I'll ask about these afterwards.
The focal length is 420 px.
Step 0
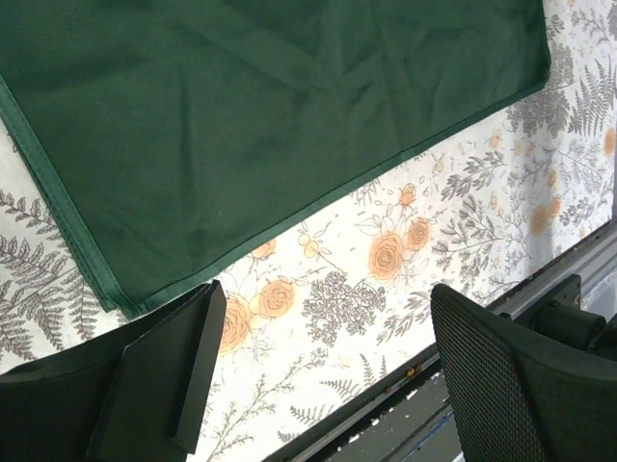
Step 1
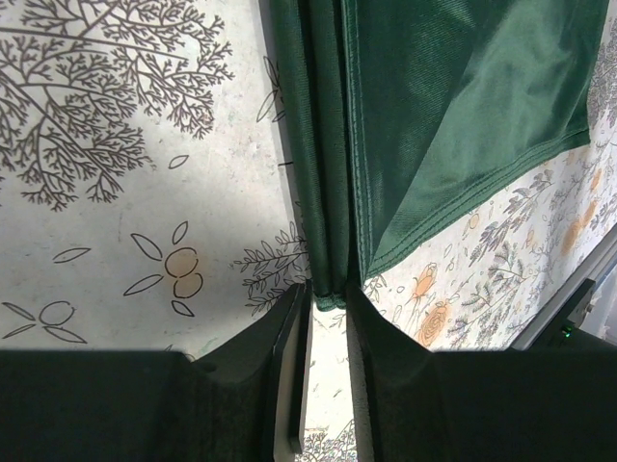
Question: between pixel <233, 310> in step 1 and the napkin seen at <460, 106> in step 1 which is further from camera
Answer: napkin seen at <460, 106> in step 1

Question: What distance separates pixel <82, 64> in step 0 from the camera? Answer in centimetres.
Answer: 20.3

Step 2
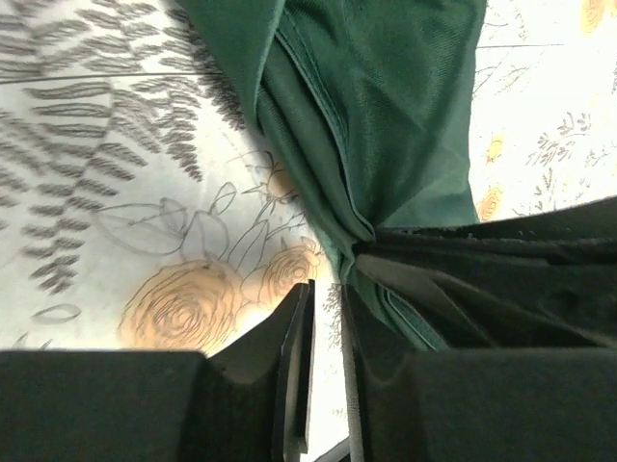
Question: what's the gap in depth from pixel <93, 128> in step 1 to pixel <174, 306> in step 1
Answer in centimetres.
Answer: 2.8

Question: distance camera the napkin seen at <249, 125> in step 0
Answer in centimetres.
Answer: 25.5

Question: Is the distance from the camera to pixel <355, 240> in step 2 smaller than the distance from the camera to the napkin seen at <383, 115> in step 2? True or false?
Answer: false

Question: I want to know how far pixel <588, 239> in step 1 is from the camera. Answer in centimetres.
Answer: 41.8

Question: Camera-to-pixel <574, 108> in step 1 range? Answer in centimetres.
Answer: 25.1

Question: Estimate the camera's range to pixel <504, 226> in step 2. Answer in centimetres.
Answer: 12.6

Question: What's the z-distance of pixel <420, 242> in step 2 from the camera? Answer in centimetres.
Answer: 13.8

